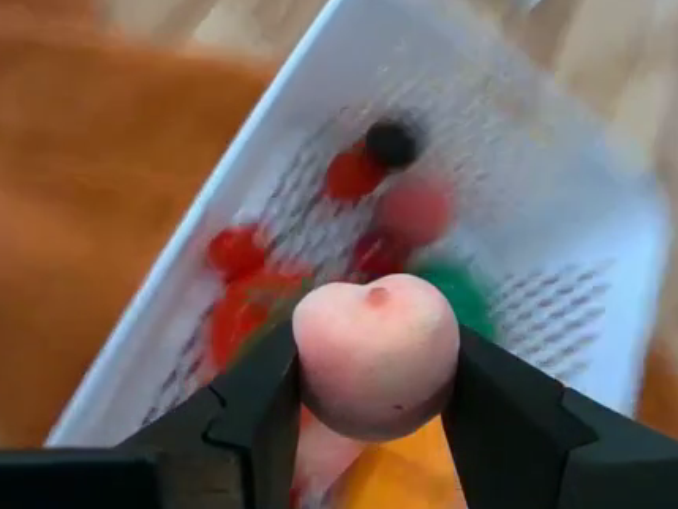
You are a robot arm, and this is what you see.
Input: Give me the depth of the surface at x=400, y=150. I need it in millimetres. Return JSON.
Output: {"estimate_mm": 209}
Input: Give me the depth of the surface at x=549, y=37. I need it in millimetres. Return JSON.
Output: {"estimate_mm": 331}
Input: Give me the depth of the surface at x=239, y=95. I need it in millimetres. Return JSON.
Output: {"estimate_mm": 224}
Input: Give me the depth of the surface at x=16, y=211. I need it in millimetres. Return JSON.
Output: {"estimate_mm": 175}
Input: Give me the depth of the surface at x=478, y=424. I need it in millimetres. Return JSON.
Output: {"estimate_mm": 82}
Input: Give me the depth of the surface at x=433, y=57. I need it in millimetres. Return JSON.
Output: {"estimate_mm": 182}
